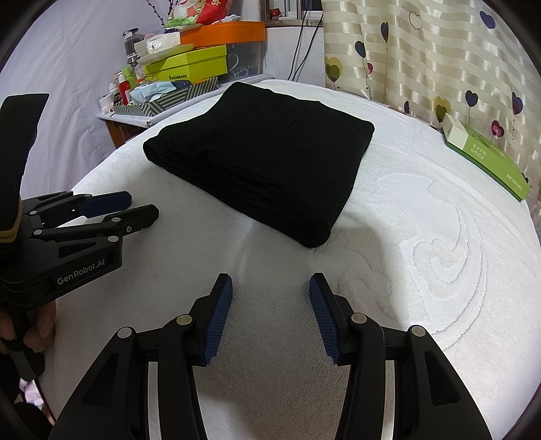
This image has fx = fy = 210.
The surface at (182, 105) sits 16 inches from the camera.
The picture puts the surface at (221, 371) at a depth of 4 inches.
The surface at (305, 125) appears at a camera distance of 8 inches.
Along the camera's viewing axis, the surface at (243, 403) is 3 inches out.
